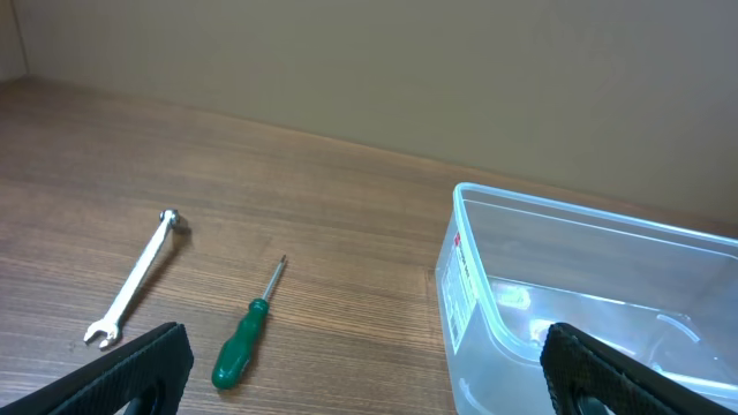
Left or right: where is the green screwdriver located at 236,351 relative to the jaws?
Should be left.
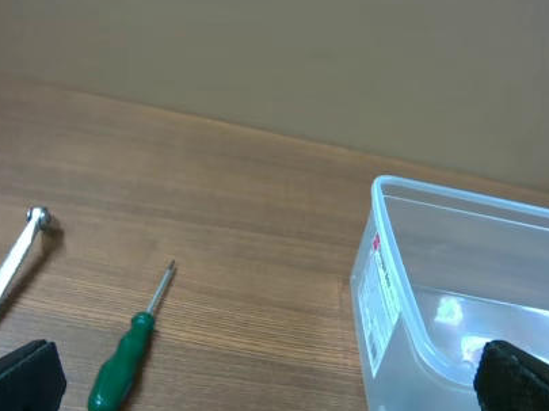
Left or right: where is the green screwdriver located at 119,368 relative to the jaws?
Should be left.
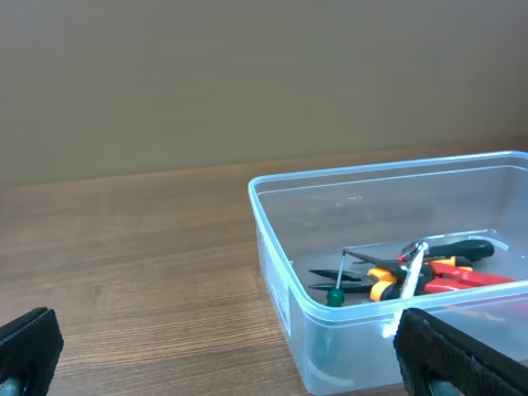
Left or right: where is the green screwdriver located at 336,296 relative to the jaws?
Should be right.
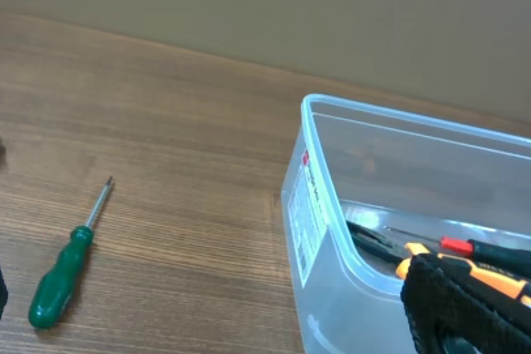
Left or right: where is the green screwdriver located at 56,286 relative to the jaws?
Should be left.
